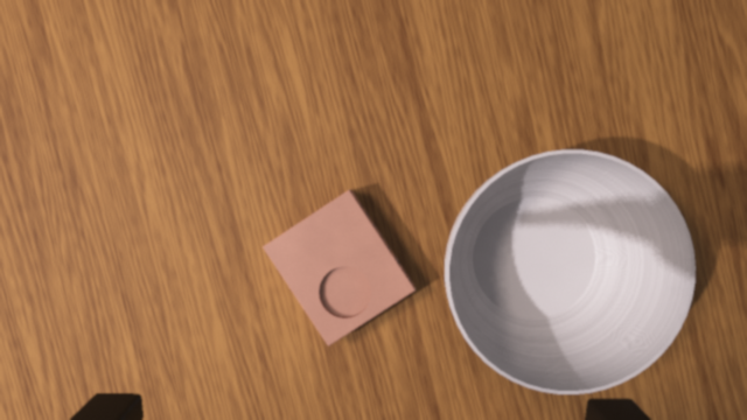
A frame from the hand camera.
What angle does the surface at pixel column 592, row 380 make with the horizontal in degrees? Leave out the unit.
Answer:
84
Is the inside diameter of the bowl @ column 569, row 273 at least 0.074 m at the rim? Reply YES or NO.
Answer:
YES
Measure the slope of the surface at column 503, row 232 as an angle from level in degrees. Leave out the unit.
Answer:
0
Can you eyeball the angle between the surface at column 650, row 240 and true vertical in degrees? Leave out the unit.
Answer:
22
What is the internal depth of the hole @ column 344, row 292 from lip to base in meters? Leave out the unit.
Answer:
0.004
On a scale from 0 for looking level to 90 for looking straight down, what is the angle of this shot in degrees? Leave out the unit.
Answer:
87
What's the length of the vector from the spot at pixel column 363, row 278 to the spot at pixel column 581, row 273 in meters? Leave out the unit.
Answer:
0.134
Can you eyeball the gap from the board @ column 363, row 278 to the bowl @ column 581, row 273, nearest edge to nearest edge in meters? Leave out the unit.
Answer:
0.021
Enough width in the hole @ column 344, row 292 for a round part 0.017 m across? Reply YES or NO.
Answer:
YES
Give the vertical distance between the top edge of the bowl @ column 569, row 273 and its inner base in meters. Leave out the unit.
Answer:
0.048
